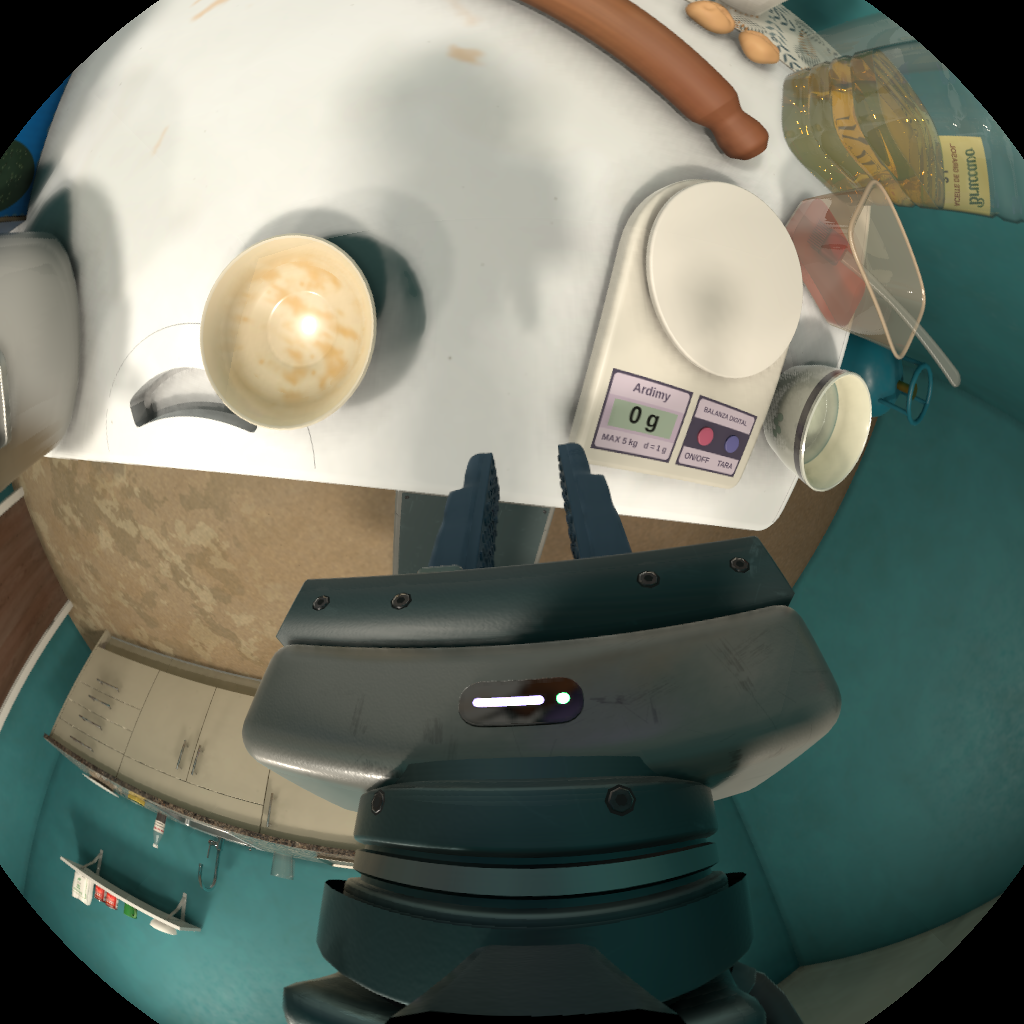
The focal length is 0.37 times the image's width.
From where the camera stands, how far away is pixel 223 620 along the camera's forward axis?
4.505 ft

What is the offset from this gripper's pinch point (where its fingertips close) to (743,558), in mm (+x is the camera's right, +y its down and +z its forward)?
(42, 29, -94)

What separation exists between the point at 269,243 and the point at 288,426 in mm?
110

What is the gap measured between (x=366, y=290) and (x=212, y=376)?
11.1 centimetres

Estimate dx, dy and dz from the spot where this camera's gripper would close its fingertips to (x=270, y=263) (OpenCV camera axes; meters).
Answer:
(-0.148, -0.126, -0.009)

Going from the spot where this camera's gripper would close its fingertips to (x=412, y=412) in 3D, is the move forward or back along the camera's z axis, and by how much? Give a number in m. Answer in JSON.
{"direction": "forward", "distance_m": 0.078}

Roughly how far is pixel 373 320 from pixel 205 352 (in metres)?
0.111

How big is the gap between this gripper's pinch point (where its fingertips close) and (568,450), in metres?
0.022

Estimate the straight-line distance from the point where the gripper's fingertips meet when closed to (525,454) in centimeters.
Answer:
10.9

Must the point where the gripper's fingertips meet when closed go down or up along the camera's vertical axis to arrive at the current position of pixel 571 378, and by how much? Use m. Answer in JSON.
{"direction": "up", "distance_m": 0.073}

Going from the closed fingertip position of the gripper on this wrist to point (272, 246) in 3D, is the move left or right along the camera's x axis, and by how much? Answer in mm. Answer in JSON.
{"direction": "left", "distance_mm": 138}

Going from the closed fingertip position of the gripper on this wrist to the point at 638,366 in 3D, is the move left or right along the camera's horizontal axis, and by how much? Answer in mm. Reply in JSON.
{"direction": "right", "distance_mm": 75}

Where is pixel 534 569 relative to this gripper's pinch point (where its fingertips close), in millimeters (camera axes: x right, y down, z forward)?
(-2, 31, -86)

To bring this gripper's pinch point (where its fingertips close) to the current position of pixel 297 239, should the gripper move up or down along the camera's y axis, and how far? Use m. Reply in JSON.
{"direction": "up", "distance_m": 0.126}

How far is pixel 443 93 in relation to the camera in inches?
4.95

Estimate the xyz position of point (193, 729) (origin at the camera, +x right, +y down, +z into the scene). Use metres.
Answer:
(-1.587, 1.084, 1.158)

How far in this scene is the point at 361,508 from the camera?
1202 millimetres

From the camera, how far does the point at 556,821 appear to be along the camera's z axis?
3.1cm

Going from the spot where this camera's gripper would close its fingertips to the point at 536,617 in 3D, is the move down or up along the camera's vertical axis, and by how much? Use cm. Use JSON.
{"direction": "down", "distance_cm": 3.8}

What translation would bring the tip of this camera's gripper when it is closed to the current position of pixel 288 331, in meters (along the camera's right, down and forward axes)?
(-0.150, -0.097, 0.029)
